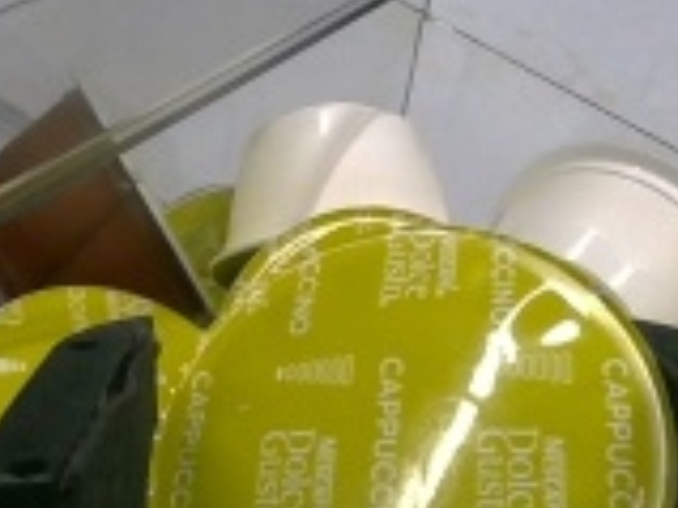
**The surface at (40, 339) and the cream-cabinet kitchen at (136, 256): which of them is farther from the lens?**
This photo doesn't show any cream-cabinet kitchen.

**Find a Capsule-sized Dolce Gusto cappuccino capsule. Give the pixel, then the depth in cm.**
(415, 467), 8.3 centimeters

